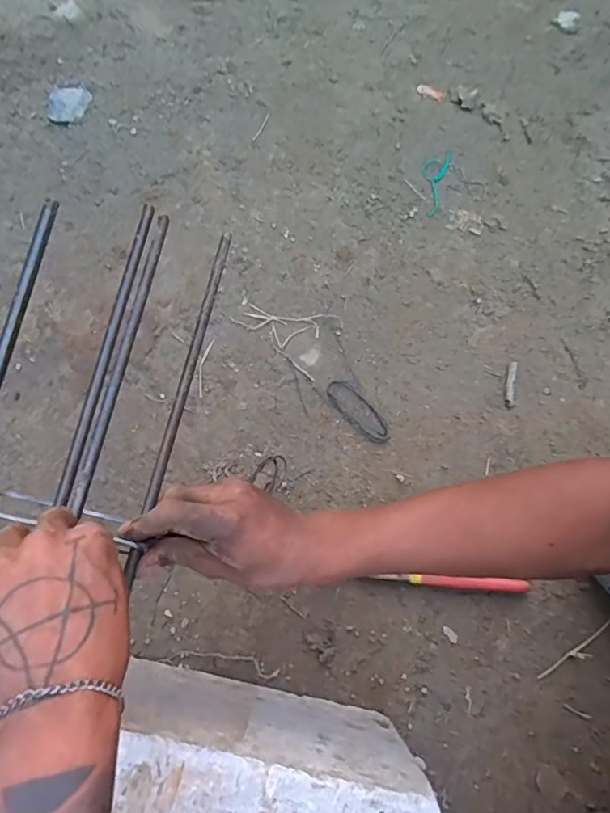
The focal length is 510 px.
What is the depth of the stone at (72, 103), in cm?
64.7
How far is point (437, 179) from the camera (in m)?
0.647
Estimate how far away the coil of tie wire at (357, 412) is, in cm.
57.3
